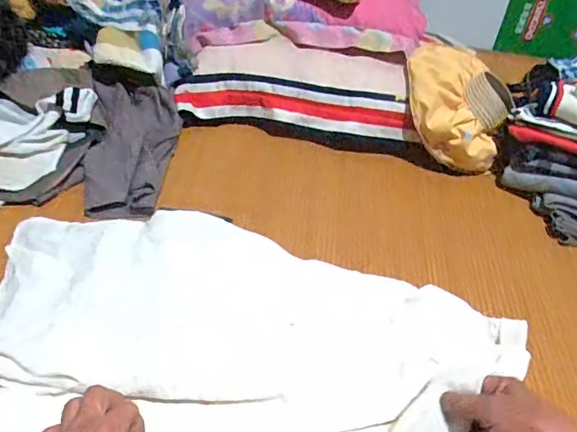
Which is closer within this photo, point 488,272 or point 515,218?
point 488,272

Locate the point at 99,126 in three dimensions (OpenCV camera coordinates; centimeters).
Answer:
(-28.2, -13.4, 71.4)

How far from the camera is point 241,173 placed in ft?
2.32

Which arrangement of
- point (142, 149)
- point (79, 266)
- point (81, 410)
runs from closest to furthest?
point (81, 410) → point (79, 266) → point (142, 149)

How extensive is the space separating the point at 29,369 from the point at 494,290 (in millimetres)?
542

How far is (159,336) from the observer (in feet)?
1.60

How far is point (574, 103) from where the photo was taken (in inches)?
26.01

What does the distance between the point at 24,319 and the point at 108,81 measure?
433 millimetres

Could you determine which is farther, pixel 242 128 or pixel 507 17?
pixel 507 17

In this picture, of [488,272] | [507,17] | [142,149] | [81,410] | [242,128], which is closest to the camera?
[81,410]

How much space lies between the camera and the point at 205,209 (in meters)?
0.65

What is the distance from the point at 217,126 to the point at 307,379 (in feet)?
1.40

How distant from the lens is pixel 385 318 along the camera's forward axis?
54.0 centimetres

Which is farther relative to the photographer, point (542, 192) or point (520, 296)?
point (542, 192)

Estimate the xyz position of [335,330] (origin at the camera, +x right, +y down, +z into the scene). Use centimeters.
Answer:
(5.2, 12.6, 52.7)

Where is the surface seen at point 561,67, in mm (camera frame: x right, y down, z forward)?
(547, -297, 958)

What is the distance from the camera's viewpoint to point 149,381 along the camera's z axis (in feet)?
1.47

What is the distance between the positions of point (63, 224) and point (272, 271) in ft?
0.92

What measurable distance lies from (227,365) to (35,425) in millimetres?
180

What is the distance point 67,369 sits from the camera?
0.46 m

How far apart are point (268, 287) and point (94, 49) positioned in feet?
1.58

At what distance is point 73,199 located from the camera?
2.109 ft

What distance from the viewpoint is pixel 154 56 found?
752 millimetres
